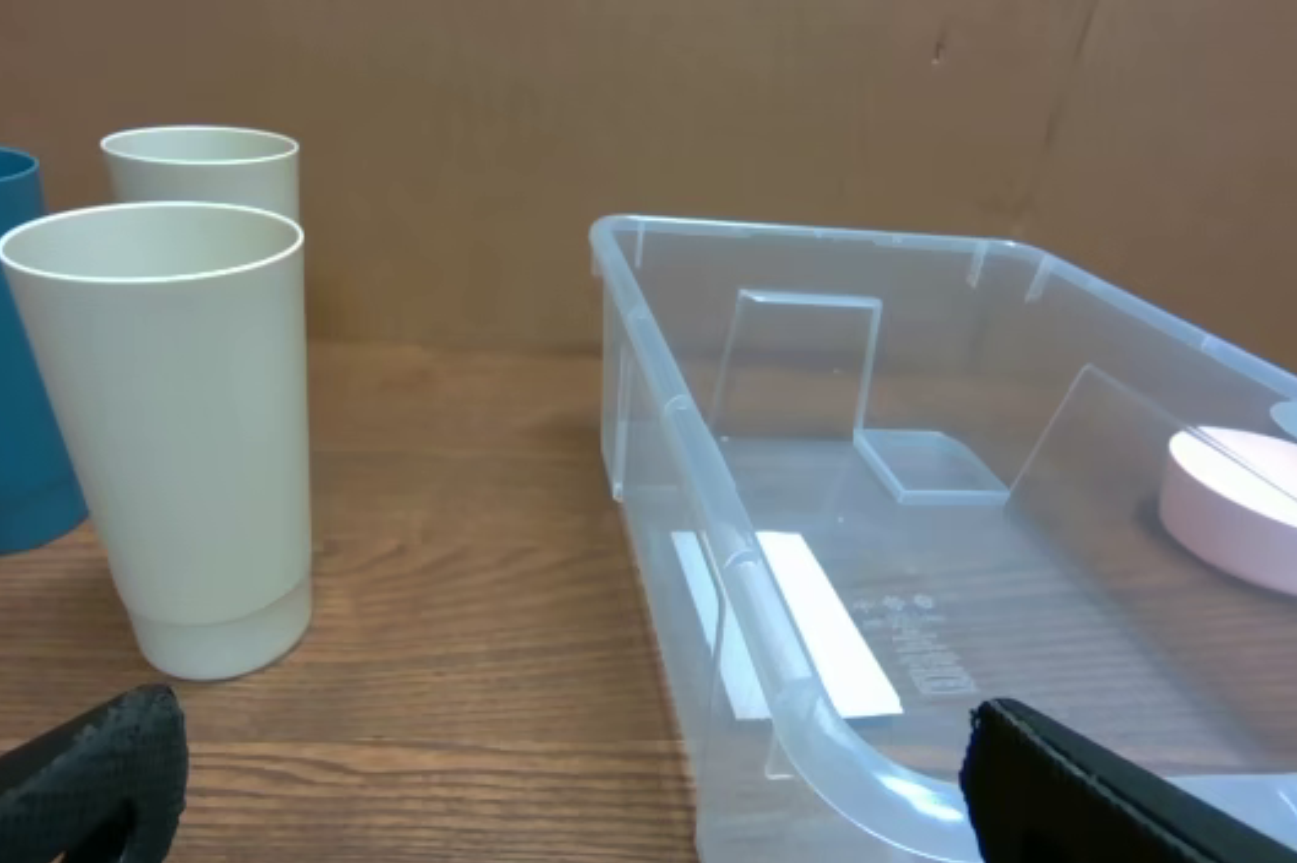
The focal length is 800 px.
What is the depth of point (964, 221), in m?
0.588
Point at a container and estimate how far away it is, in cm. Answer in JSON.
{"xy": [903, 403], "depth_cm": 51.4}
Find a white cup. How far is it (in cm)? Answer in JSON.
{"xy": [155, 283], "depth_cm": 22.3}
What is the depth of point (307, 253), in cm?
57.1
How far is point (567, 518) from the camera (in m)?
0.426
